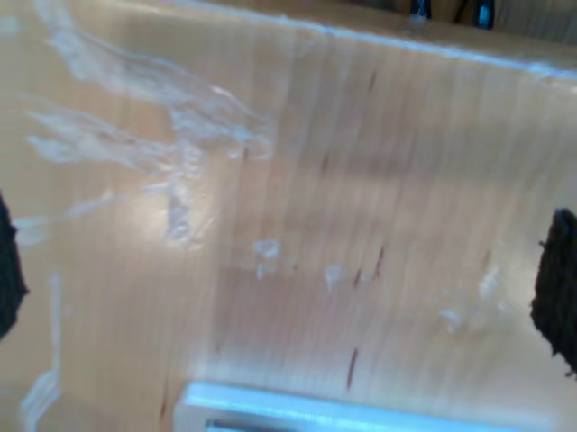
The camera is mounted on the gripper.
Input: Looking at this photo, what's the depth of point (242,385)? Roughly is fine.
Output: Depth: 17 cm.
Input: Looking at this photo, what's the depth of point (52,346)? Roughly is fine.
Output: Depth: 16 cm.
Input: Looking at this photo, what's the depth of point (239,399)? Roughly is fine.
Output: Depth: 16 cm.
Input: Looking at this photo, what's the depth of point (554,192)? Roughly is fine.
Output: Depth: 13 cm.
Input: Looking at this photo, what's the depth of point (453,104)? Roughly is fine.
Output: Depth: 12 cm.
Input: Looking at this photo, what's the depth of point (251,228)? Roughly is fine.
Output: Depth: 14 cm.
